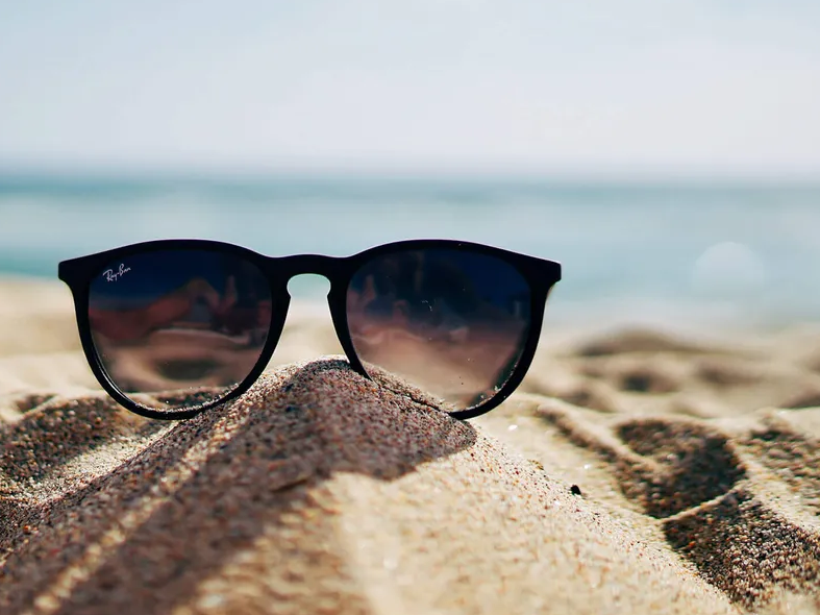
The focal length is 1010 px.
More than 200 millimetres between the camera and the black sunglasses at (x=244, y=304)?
yes
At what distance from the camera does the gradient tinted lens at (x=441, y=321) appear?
291 millimetres
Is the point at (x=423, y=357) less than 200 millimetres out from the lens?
no
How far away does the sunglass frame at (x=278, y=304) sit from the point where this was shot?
288 millimetres
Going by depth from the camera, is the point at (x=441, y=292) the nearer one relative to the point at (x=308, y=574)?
no
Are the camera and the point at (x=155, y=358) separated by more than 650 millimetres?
no
